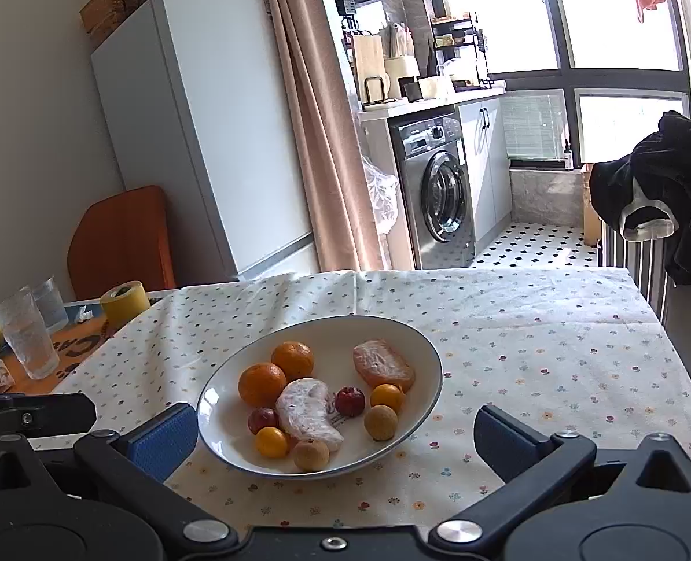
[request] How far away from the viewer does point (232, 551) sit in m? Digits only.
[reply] 0.05
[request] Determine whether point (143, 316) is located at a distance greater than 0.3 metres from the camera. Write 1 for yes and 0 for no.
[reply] 1
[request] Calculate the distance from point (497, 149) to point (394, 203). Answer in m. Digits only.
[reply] 1.25
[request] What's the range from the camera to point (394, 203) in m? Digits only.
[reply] 1.69
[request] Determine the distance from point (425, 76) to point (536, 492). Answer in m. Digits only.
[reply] 3.02
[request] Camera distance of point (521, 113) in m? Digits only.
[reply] 2.59
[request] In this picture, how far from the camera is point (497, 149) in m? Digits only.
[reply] 2.52
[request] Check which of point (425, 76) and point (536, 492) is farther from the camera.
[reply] point (425, 76)
